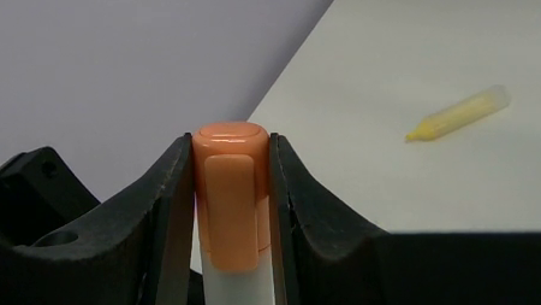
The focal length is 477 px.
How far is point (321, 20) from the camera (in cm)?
70.5
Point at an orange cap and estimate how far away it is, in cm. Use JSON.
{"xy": [231, 199], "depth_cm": 13.8}
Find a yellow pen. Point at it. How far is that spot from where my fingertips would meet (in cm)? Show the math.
Where the fingertips would meet: at (233, 149), depth: about 14.9 cm
Yellow pen: at (457, 115), depth: about 45.9 cm
Forward = object depth - fingertip depth = 45.9 - 14.9 = 31.0 cm
Right of the fingertips: about 20.6 cm
Down from the fingertips: about 0.7 cm
Straight-line distance = sqrt(forward^2 + right^2 + down^2) = sqrt(31.0^2 + 20.6^2 + 0.7^2) = 37.2 cm
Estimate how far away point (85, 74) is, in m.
0.566
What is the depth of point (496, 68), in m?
0.473
